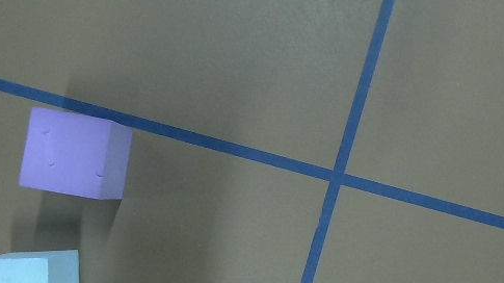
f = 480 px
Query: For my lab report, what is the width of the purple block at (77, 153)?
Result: 8 centimeters
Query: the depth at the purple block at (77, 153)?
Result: 36 centimeters
